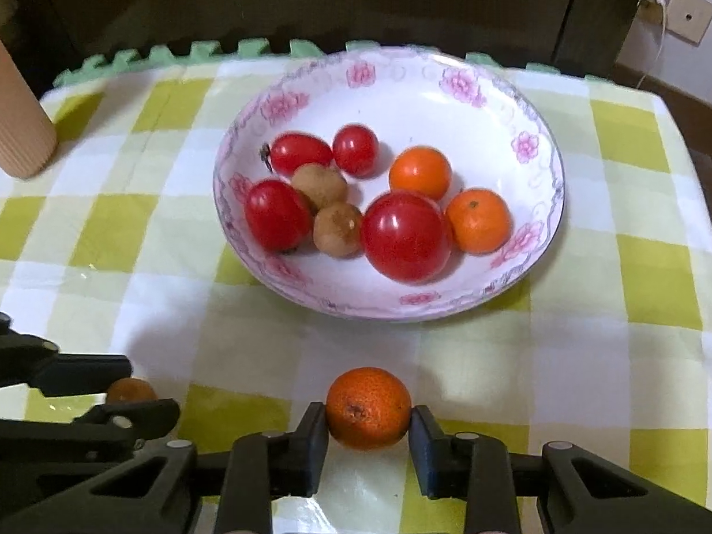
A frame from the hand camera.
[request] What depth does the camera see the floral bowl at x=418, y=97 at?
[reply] 0.249 m.
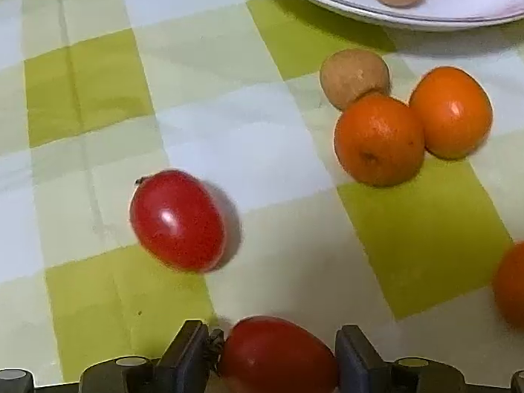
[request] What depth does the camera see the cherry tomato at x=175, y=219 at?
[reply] 0.175 m.
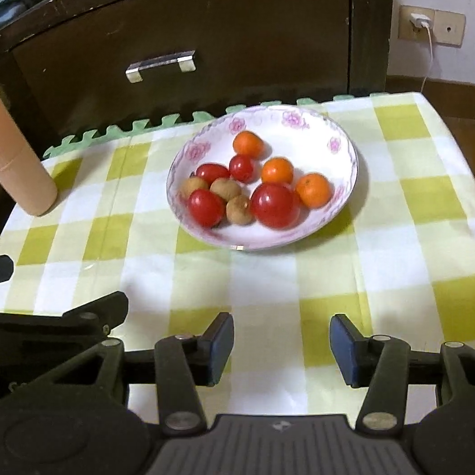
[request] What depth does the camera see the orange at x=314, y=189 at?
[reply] 0.292 m.
